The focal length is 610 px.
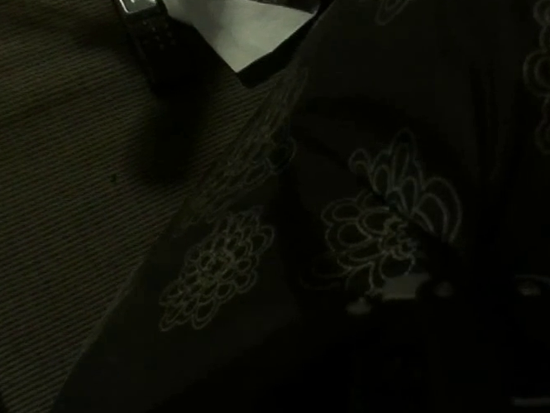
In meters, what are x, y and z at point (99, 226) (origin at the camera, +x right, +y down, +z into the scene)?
(-0.167, 0.019, 0.609)

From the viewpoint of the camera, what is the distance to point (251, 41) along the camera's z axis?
64.3cm

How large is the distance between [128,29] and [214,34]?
8.6 cm

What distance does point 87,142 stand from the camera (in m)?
0.625

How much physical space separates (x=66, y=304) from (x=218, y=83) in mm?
266

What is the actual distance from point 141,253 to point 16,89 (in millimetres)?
204

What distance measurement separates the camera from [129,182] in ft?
2.038

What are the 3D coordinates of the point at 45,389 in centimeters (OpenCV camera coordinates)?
(-20.5, 16.5, 58.2)

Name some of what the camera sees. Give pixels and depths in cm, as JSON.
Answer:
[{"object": "seat", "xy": [20, 166], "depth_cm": 61.4}, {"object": "remote", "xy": [132, 1], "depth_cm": 64.3}]

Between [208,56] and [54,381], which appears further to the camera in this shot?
[208,56]

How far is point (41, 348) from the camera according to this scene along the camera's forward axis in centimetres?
58.7

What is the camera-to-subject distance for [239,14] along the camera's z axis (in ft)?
2.125

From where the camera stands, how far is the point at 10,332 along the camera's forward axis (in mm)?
589

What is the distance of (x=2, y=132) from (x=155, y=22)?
0.604ft

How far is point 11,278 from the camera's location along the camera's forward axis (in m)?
0.595

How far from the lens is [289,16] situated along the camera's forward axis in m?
0.640
